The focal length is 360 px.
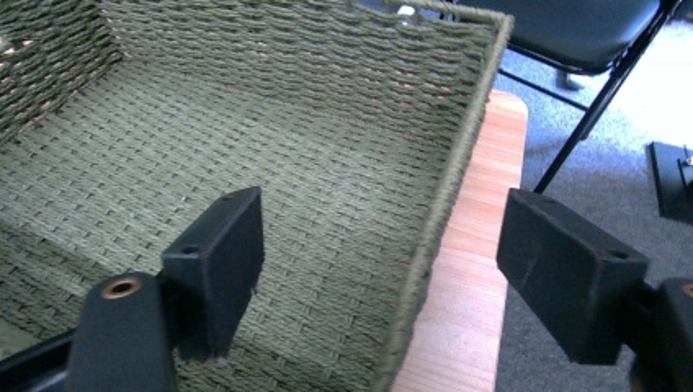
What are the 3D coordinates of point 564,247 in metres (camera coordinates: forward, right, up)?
(0.078, 0.048, -0.011)

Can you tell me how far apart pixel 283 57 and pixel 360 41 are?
7.4 cm

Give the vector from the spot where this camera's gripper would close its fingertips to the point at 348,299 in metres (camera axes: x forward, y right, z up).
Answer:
(0.113, -0.007, -0.060)

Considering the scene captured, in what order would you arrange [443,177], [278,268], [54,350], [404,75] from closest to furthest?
1. [54,350]
2. [443,177]
3. [278,268]
4. [404,75]

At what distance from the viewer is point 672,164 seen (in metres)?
1.073

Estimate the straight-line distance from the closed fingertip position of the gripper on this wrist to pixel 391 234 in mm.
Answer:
144

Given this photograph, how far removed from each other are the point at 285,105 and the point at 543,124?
3.734 ft

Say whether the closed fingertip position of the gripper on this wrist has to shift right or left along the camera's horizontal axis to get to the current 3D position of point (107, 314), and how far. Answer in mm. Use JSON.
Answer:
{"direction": "left", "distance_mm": 49}

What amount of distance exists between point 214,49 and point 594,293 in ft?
1.123

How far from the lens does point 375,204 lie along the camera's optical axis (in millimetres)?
269

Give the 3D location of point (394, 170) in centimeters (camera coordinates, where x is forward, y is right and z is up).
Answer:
(28.9, 3.9, 2.0)

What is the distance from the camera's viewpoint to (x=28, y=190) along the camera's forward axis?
0.285 meters

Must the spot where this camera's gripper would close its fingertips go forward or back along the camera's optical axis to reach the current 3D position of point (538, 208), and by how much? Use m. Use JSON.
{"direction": "back", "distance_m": 0.024}

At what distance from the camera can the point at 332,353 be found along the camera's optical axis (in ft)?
0.678

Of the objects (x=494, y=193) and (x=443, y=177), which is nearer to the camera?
(x=443, y=177)

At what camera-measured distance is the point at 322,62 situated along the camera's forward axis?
0.290 metres

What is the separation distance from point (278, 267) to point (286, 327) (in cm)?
4.1

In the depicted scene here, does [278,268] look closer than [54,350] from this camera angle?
No

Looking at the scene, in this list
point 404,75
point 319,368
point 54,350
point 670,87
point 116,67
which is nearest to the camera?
point 54,350

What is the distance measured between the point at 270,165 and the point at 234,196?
201 mm

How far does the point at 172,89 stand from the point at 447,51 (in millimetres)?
273

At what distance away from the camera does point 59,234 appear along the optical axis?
260 millimetres

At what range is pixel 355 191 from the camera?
276mm

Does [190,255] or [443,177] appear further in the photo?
[443,177]

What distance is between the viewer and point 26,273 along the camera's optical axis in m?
0.243

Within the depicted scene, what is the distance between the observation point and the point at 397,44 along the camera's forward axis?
25.3 cm

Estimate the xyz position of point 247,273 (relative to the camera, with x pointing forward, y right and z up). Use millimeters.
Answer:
(91, -25, -20)
